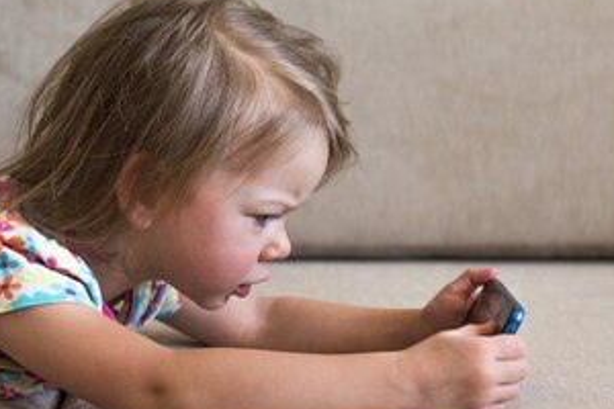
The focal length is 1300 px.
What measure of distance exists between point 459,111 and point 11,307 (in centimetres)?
83

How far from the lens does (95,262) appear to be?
123 cm

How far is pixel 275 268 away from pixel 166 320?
0.32 metres

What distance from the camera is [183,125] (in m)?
1.15

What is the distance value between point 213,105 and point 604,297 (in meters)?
0.61

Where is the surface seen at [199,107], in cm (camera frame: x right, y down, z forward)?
(-10, -9, 115)

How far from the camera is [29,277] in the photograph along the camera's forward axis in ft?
3.57

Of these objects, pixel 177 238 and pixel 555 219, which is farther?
pixel 555 219

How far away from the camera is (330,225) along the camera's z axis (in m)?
1.73

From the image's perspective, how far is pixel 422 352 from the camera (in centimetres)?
108

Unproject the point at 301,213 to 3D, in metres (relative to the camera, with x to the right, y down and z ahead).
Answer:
(-0.01, 0.01, 1.73)

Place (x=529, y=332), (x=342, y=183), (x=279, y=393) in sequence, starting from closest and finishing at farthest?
(x=279, y=393) < (x=529, y=332) < (x=342, y=183)

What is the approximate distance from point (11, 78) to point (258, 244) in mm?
653

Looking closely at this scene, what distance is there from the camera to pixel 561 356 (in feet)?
4.16

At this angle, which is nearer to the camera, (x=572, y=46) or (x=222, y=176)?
(x=222, y=176)

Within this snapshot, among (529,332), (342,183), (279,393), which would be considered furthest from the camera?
(342,183)

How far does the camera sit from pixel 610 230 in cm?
175

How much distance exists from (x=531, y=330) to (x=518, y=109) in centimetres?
45

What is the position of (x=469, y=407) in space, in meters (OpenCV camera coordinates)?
(0.13, 0.16, 1.06)

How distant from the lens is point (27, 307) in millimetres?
1081

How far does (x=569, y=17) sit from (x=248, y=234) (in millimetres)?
760

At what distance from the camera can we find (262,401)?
1.04m

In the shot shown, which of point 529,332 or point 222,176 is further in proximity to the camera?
point 529,332
